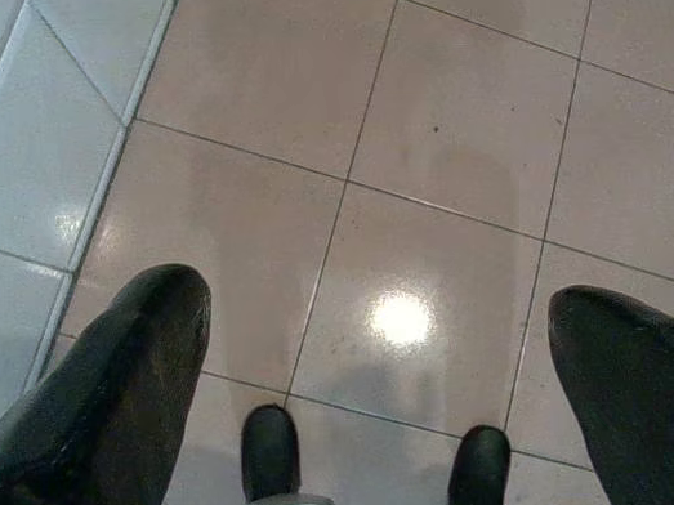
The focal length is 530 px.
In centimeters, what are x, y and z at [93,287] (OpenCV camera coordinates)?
(-29.0, 4.3, 63.1)

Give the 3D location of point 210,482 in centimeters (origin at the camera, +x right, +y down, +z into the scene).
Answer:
(-14.9, 27.3, 61.7)

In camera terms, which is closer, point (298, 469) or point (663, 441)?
point (663, 441)

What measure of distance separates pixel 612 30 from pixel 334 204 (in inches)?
19.01

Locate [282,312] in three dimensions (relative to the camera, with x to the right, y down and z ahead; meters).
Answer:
(-0.066, 0.074, 0.646)

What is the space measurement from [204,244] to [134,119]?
179 mm

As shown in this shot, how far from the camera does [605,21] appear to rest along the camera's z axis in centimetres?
75.3

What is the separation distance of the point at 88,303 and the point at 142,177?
166 millimetres

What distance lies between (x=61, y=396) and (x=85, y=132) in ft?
1.89

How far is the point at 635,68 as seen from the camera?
74.9 cm

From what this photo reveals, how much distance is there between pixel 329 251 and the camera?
0.67 meters

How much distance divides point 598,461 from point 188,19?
729mm

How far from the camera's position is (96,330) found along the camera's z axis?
73 millimetres

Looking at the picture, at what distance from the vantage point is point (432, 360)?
0.65m

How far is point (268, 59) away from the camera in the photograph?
69.1cm

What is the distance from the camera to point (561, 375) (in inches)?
3.86

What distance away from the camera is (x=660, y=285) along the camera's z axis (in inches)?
27.72

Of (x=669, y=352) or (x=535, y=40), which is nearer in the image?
(x=669, y=352)

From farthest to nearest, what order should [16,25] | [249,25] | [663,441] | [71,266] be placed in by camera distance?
[249,25], [71,266], [16,25], [663,441]

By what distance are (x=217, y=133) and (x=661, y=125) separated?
0.62 meters

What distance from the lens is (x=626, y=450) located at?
0.08 metres

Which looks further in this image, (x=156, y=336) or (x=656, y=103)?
(x=656, y=103)

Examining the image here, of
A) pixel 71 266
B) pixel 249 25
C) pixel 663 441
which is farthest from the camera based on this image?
pixel 249 25
